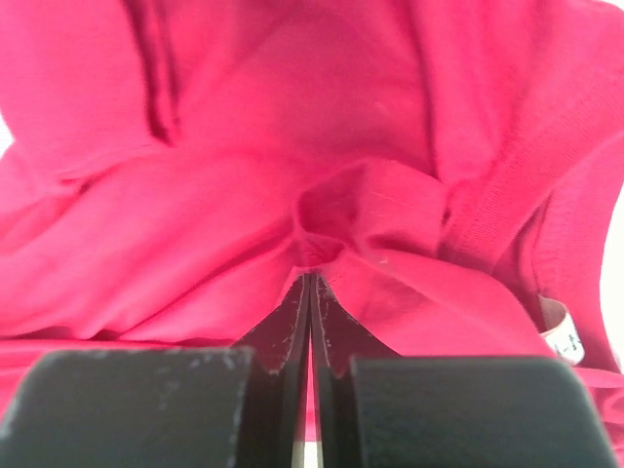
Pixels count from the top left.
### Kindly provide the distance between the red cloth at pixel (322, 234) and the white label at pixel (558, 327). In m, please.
roughly 0.102 m

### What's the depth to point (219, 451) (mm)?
roughly 29 mm

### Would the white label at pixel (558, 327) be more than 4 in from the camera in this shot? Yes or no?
yes

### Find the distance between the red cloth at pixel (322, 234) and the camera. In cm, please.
roughly 16.7 cm

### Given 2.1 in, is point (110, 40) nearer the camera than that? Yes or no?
no

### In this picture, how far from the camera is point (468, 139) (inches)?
roughly 5.3 in

